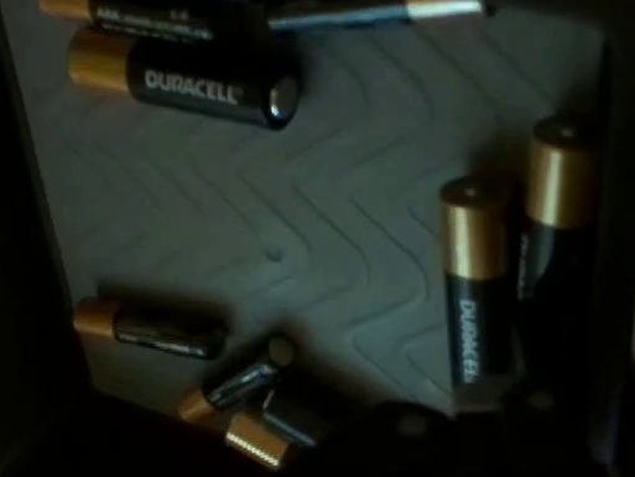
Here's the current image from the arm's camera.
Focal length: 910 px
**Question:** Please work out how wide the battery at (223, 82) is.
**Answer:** 1.2 cm

